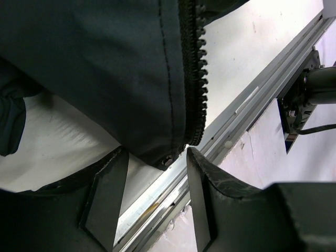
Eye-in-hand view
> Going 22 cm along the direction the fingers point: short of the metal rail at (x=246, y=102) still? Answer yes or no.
no
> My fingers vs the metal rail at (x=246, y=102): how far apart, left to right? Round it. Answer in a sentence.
The left/right gap between the gripper fingers and the metal rail at (x=246, y=102) measures 0.12 m to the right.
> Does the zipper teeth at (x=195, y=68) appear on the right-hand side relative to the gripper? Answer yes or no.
yes
